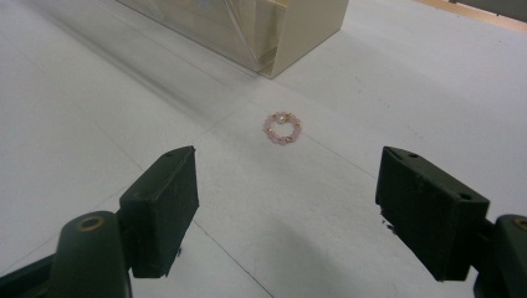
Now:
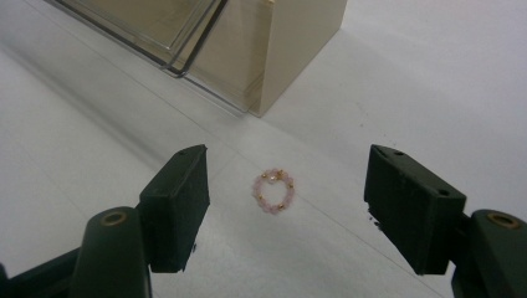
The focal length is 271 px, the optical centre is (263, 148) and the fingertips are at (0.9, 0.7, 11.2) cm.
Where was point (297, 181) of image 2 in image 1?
[303, 122]
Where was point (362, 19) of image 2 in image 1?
[358, 25]
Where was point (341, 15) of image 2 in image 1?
[341, 20]
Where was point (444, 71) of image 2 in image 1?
[429, 64]
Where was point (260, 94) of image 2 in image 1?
[272, 63]
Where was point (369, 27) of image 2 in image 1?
[365, 31]
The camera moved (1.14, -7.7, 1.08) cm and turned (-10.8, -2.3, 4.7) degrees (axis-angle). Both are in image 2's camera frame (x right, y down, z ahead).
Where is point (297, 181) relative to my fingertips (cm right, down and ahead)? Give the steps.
Match in image 1: (303, 122)
Lens distortion: small
With the camera's turn undone = (303, 122) rotated by (10.8, 2.3, -4.7) degrees = (311, 65)
Shift in y = 65 - 181 = -116 px
Pixels from centre = 65 - 148 = -83 px
Depth = (focal length * move down - pixels from centre * move ahead) / shift = (271 * (-7.7) - (-83) * 1.08) / (-116) = (-2086.7 - (-89.64)) / (-116) = -1997.06 / (-116) = 17.2 cm
Right of the camera = (x - centre x) * depth / focal length = (297 - 263) * 17.2 / 271 = 2.2 cm
Down from the camera = (y - centre y) * depth / focal length = (181 - 148) * 17.2 / 271 = 2.1 cm
From the fingertips = (right, down, depth) - fingertips = (2.2, 2.1, 17.2) - (0.9, 0.7, 11.2) = (1.3, 1.4, 6.0) cm
Would closing now pinch that exact spot? no
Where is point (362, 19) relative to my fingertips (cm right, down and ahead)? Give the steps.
Match in image 1: (358, 25)
Lens distortion: small
With the camera's turn undone = (358, 25) rotated by (10.8, 2.3, -4.7) degrees = (368, -55)
Shift in y = -55 - 19 = -74 px
Pixels from centre = -55 - 148 = -203 px
Depth = (focal length * move down - pixels from centre * move ahead) / shift = (271 * (-7.7) - (-203) * 1.08) / (-74) = (-2086.7 - (-219.24)) / (-74) = -1867.46 / (-74) = 25.2 cm
Right of the camera ≈ 9.3 cm
Down from the camera ≈ -12.2 cm
From the fingertips = (right, down, depth) - fingertips = (9.3, -12.2, 25.2) - (0.9, 0.7, 11.2) = (8.4, -12.9, 14.0) cm
Would closing now pinch that exact spot? no
